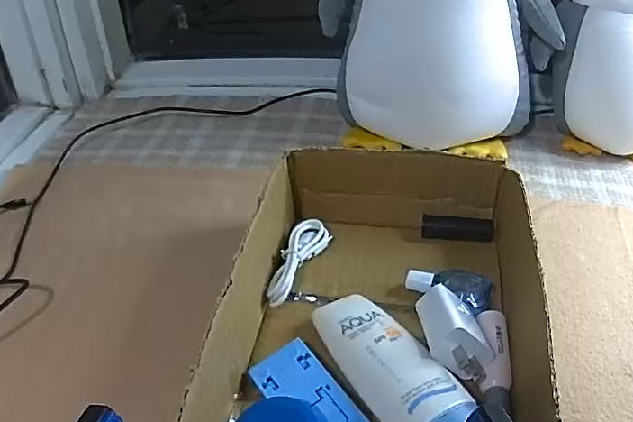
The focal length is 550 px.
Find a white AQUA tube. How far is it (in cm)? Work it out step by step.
Location: (395, 370)
Endpoints: (372, 413), (433, 359)
Size in pixels = sqrt((433 - 372)^2 + (413 - 359)^2) = 81 px
Real size ≈ 4.4 cm
Distance = focal length * real size / size in pixels = 550 * 4.4 / 81 = 29.9 cm
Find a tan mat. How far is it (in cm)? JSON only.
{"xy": [124, 297], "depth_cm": 38.8}
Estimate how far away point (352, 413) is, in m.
0.288
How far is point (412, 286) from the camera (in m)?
0.352
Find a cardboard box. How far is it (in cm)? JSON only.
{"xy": [521, 243], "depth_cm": 32.7}
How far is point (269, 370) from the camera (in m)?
0.317
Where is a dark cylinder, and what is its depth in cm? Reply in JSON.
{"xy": [454, 228], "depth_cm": 38.8}
